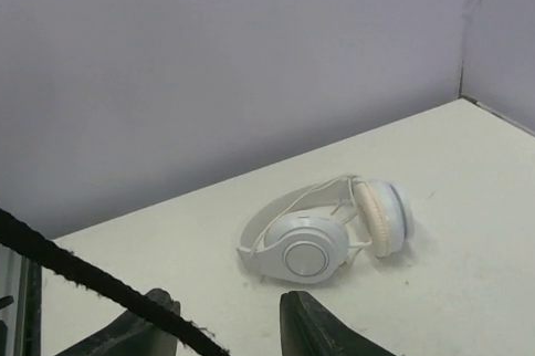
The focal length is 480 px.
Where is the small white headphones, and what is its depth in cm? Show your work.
Pixel: (301, 255)
Opposite edges: (242, 261), (404, 199)
Size in the image = sqrt((404 - 242)^2 + (261 - 199)^2) = 173 px
Physical size: about 18.7 cm
Depth = focal length * physical size / size in the image = 480 * 18.7 / 173 = 51.9 cm
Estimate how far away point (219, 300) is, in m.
0.545
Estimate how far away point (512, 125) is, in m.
0.698
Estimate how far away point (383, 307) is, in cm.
49.1
